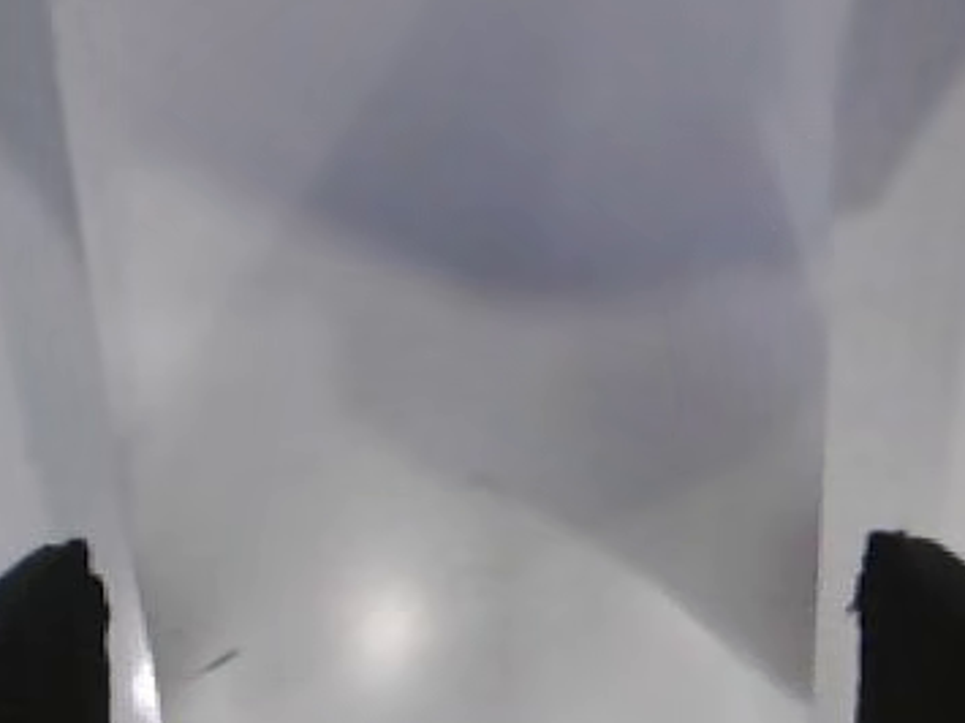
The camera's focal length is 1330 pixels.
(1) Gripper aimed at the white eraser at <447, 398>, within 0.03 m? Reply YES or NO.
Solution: YES.
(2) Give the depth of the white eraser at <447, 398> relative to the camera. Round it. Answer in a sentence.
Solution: The white eraser at <447, 398> lies at roughly 0.12 m from the camera.
